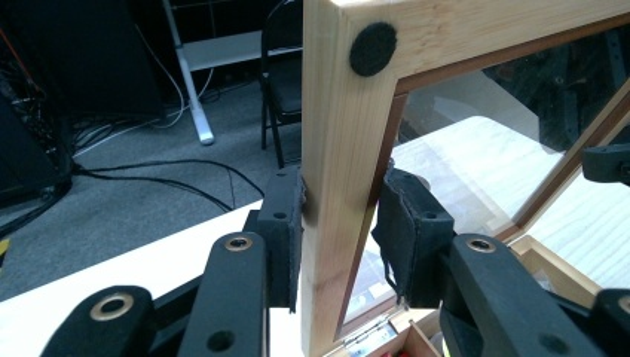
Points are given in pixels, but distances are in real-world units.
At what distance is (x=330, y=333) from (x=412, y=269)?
14.2 cm

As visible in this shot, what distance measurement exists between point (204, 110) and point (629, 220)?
1958mm

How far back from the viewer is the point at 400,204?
0.277 feet

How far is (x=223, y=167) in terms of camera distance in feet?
5.03

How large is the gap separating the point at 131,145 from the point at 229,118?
1.764 feet

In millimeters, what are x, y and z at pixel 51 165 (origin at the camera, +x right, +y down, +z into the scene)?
(-1077, -52, 1307)

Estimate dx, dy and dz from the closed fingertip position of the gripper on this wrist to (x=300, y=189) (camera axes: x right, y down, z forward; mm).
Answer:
(-14, -4, -18)

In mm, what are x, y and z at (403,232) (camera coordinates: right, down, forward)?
(22, 14, 82)

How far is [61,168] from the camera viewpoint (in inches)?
53.91

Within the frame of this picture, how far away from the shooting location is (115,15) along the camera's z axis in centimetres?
131.7

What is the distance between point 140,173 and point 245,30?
1032 mm

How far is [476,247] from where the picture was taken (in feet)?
0.22

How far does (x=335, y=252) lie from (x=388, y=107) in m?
0.06

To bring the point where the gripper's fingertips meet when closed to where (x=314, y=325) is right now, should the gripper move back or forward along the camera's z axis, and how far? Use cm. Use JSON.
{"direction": "forward", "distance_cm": 6.4}

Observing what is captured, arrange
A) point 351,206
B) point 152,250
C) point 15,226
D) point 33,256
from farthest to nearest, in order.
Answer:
point 15,226, point 33,256, point 152,250, point 351,206

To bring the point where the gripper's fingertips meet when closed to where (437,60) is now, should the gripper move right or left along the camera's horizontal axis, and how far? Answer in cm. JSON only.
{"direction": "right", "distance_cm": 1.9}

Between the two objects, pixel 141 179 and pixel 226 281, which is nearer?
pixel 226 281

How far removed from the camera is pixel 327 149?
0.08 m

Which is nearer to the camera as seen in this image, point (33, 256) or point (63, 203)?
point (33, 256)

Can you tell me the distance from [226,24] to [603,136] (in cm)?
196.8

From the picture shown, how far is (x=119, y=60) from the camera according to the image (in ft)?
4.79

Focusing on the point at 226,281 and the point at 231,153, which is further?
the point at 231,153

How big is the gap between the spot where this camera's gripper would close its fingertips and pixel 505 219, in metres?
0.23

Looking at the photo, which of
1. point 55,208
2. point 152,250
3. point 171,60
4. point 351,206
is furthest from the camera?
point 171,60

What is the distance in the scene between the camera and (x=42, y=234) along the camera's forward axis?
123.5 cm

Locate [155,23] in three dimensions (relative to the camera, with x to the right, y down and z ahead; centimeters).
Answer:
(-83.3, -81.1, 167.0)

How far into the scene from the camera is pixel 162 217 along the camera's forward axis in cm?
129.4
